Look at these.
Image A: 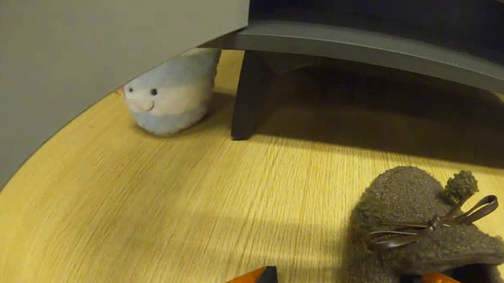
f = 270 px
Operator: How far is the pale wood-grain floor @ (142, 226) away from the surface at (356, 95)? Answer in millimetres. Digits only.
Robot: 343
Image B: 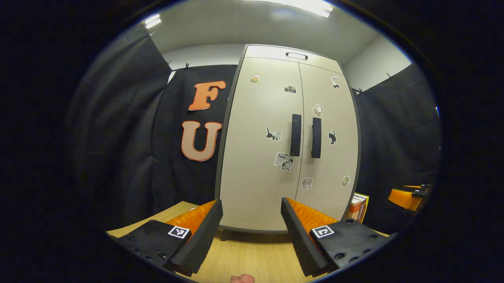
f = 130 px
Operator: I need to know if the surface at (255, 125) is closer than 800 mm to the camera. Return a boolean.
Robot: true
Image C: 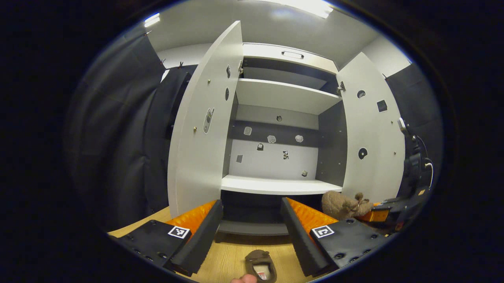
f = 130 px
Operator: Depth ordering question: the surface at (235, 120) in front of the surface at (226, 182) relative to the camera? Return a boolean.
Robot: false
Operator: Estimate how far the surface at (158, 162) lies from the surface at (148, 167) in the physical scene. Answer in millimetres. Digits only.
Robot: 101
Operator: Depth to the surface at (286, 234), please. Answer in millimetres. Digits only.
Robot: 329
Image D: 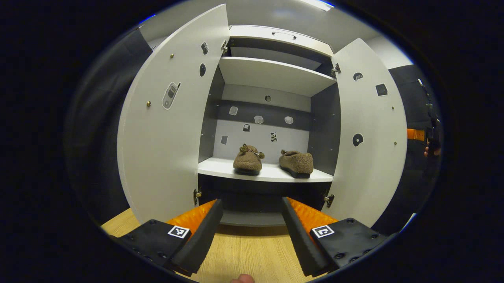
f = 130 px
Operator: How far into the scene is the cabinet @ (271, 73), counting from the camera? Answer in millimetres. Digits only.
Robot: 463
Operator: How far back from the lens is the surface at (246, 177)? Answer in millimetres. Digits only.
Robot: 360
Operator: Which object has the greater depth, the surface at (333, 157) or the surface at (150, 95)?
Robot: surface at (333, 157)
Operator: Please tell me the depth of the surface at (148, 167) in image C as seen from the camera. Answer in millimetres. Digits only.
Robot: 676
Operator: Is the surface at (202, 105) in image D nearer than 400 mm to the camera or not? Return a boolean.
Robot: true
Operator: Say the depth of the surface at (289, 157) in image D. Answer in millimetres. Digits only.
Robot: 388
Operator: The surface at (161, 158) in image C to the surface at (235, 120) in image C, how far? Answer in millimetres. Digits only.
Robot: 667
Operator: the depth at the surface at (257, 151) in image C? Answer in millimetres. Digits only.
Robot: 698
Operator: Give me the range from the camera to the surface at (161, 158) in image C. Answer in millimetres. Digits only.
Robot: 774
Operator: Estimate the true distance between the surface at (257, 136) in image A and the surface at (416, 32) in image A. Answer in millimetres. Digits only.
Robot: 242
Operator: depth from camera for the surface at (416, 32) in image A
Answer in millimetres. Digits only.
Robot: 255
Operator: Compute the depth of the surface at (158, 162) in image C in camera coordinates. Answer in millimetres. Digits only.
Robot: 756
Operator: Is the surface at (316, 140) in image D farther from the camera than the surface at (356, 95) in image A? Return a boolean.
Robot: true
